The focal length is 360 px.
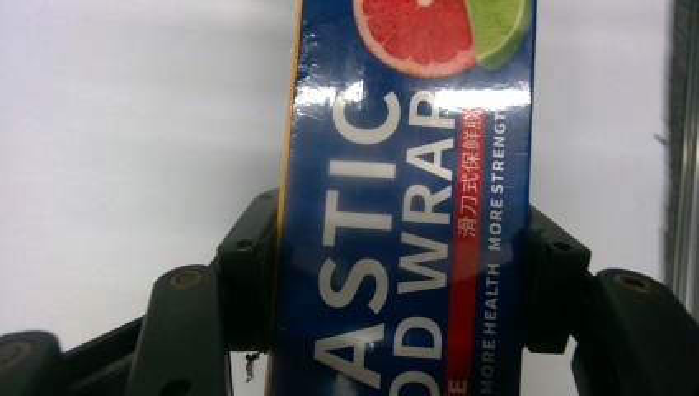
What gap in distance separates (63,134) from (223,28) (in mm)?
72

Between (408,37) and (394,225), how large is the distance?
1.67 inches

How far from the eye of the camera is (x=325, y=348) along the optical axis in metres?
0.077

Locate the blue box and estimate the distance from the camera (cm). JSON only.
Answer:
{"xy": [404, 188], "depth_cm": 7.8}

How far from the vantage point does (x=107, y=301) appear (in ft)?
0.433

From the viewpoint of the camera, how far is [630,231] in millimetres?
142

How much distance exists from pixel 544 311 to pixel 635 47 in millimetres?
134

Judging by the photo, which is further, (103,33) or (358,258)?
(103,33)

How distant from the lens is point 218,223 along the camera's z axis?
0.441 feet

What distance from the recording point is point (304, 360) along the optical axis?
77mm

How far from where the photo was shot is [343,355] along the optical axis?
7.6cm

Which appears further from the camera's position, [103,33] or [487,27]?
[103,33]

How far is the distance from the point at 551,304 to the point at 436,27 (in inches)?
2.53

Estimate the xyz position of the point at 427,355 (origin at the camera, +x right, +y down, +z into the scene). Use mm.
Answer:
(17, 33, 75)

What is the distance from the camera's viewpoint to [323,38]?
8.2 centimetres

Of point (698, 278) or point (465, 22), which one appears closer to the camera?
point (465, 22)

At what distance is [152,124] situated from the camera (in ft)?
0.441

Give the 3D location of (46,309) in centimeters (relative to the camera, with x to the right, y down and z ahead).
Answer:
(-11.1, 4.1, 13.1)
